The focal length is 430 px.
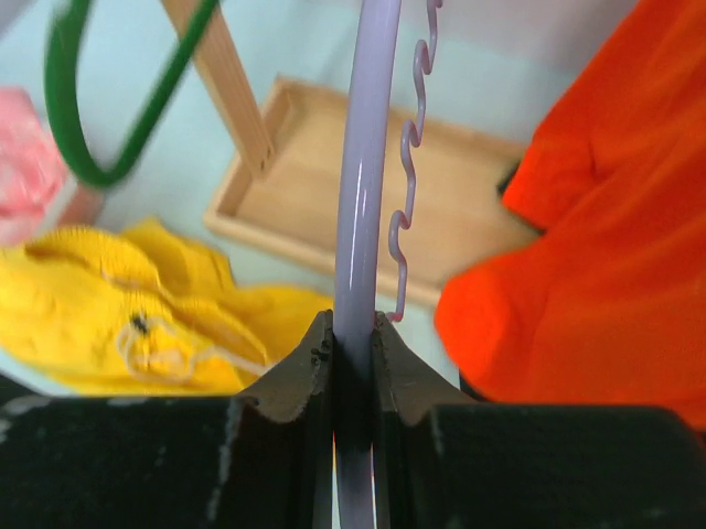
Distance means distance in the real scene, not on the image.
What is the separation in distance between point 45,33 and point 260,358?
71.6 cm

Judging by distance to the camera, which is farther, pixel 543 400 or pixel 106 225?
pixel 106 225

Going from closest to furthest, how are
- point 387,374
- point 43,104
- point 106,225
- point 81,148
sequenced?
point 387,374, point 81,148, point 106,225, point 43,104

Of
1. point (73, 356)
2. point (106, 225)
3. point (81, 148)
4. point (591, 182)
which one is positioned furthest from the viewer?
point (106, 225)

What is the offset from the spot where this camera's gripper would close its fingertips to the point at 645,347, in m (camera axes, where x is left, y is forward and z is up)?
(-0.159, 0.085, -0.027)

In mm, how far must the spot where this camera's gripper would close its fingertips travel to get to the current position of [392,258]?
408

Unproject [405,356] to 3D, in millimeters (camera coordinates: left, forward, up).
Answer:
(-11, 98, -20)

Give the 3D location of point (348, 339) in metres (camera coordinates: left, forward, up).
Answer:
(0.003, 0.115, -0.019)

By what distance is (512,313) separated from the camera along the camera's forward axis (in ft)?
1.540

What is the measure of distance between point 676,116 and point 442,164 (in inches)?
11.46

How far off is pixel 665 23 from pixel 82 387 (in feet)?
2.220

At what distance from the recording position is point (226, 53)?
0.411 m

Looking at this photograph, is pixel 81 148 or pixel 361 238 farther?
pixel 81 148

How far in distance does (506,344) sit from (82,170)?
0.406 metres

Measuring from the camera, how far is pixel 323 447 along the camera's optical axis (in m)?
0.086

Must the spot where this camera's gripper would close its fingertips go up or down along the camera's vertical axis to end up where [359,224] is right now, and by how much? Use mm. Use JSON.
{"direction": "up", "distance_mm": 28}

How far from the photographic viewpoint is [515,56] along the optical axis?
0.656 metres

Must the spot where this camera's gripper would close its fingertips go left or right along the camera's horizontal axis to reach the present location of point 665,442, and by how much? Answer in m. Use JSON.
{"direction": "right", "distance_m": 0.024}

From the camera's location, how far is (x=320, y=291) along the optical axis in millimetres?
548

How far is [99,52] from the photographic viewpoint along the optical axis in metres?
0.697

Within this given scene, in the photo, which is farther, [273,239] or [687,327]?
[273,239]

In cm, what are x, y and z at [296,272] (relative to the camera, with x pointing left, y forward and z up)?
(8.0, 56.0, -0.7)

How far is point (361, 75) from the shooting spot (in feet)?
0.370

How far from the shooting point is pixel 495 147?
0.557m

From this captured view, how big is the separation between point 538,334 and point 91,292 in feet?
1.517

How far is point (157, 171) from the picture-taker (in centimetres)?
61.8

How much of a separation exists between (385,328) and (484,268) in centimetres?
42.3
